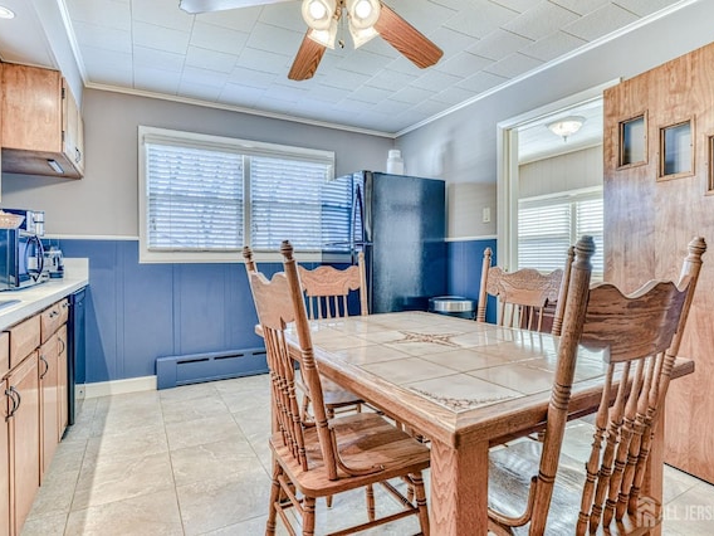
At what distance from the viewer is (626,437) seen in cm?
89

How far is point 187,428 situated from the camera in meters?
2.66

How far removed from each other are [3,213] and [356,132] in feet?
9.92

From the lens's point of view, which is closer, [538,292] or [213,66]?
[538,292]

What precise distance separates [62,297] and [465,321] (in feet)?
6.58

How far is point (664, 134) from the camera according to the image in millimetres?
2080

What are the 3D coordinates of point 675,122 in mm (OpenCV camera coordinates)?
(1538, -700, 2011)

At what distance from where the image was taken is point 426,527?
131 cm

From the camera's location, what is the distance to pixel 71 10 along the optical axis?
2306 millimetres

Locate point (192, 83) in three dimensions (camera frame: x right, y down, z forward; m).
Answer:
(-1.24, -1.39, 3.25)

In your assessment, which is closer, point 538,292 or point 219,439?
point 538,292

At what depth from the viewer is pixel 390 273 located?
3.53 meters

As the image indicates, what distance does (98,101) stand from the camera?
330cm

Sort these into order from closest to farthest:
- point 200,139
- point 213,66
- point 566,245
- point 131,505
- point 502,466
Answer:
point 502,466, point 131,505, point 213,66, point 200,139, point 566,245

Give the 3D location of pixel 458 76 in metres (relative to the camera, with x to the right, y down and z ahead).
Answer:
(0.74, -1.40, 3.08)

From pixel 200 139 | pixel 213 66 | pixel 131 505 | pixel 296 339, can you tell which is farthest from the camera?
pixel 200 139

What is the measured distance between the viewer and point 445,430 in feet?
2.61

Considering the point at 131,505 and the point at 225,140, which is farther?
the point at 225,140

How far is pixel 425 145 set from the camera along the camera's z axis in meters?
4.11

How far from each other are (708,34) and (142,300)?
13.1ft

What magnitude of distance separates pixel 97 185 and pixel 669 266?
3.79 m

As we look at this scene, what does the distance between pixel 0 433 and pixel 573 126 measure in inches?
168

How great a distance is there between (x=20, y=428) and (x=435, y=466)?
1.54m
